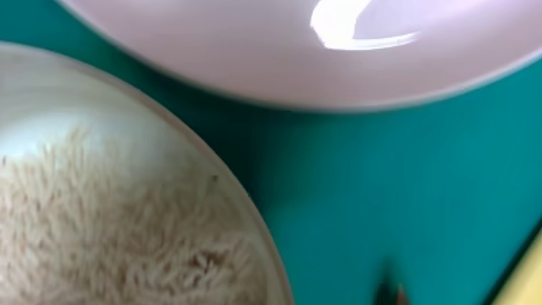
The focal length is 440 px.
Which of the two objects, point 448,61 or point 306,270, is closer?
point 448,61

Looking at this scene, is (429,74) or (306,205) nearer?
(429,74)

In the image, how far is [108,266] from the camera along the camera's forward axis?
12.1 centimetres

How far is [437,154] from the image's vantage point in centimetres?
12.4

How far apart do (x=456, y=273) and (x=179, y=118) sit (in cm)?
9.4

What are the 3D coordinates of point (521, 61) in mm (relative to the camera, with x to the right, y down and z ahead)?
(59, -21, 101)

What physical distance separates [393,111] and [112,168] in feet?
0.256

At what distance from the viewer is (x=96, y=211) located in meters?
0.119

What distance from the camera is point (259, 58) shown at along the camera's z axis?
110 mm

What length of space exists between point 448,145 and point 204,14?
7.6cm

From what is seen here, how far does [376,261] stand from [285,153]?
43mm

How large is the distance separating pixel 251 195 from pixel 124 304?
4.7 centimetres

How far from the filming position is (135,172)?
0.389ft

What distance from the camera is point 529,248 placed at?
0.409ft

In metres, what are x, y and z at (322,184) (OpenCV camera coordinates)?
(0.015, 0.009, 0.126)

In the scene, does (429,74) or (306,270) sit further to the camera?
(306,270)

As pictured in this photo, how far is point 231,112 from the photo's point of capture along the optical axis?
124 mm

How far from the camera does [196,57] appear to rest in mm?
108

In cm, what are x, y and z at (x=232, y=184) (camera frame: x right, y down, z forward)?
(-1.0, 0.9, 12.1)

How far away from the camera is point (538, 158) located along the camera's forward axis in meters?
0.124

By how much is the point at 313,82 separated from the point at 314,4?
0.022 meters
